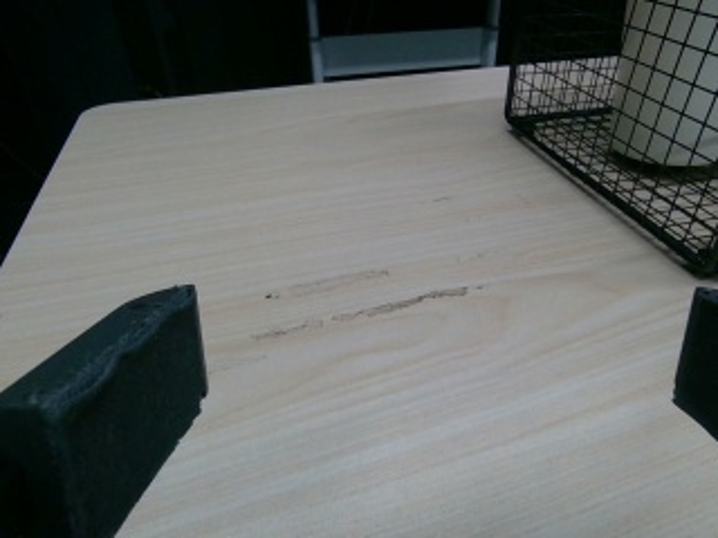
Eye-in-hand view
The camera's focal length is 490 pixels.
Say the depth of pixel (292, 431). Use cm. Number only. 17.2
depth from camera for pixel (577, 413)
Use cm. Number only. 16.7
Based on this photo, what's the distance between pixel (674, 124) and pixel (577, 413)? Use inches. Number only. 8.8
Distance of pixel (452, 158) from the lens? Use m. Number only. 0.349
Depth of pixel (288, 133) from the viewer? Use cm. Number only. 40.2
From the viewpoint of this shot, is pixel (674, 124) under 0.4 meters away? yes
